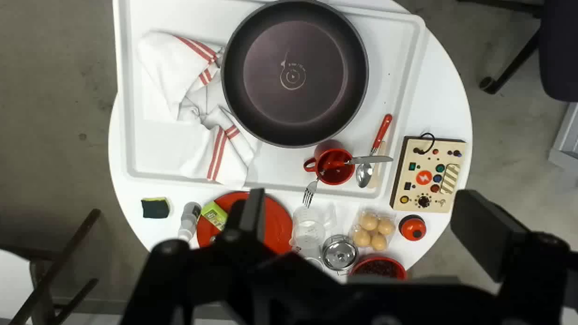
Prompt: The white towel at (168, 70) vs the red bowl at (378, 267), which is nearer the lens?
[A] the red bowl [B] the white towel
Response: B

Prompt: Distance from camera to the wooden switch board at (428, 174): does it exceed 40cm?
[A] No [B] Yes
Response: B

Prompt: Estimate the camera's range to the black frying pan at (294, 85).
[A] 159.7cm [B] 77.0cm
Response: B

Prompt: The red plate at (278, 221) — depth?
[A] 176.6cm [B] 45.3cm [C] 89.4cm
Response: C

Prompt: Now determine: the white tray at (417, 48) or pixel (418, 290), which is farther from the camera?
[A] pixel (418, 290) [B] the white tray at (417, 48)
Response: B

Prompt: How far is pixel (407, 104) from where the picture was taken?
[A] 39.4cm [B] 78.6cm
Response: B

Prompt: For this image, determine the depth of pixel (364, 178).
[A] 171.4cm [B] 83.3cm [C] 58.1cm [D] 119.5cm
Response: B

